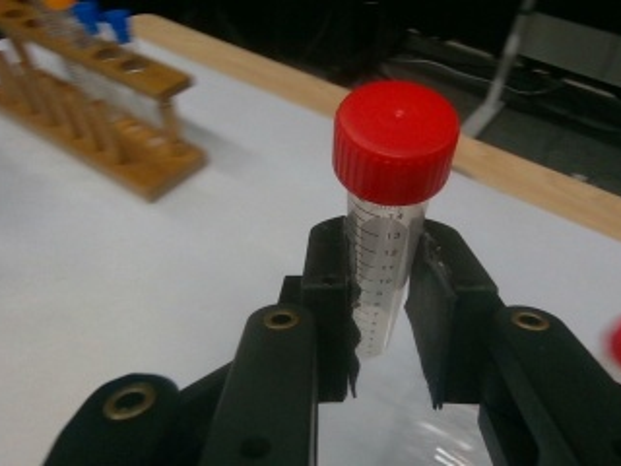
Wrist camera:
Q1. Which way across the photo must the wooden rack at column 138, row 150 be dragged so that it reaches the red cap at column 394, row 121? Answer right or left.
A1. right

Q2. What depth direction, closer to the camera or farther from it, takes the wooden rack at column 138, row 150 to the red cap at column 394, row 121?
A2. closer

Q3. Is the red cap at column 394, row 121 too wide to fit between gripper fingers that open to 3 centimetres? Answer yes or no.
A3. no

